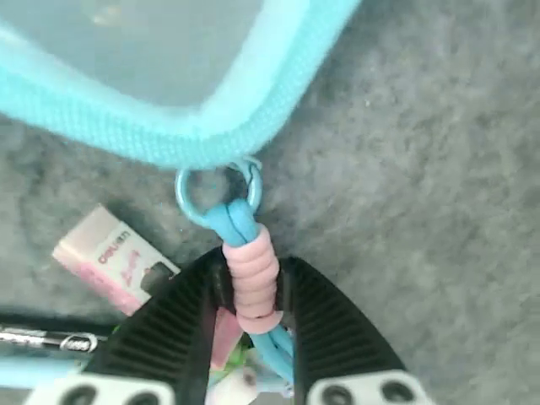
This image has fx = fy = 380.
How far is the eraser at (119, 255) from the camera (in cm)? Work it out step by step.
Actual span: about 2.2 cm
Edge pixels: (93, 288), (137, 234)
Span in pixels = sqrt((137 - 93)^2 + (288 - 234)^2) = 70 px
Distance from the camera = focal length * actual span / span in pixels = 380 * 2.2 / 70 = 11.9 cm
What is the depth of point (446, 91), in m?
0.115
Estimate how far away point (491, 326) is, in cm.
15.0
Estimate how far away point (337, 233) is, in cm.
13.4
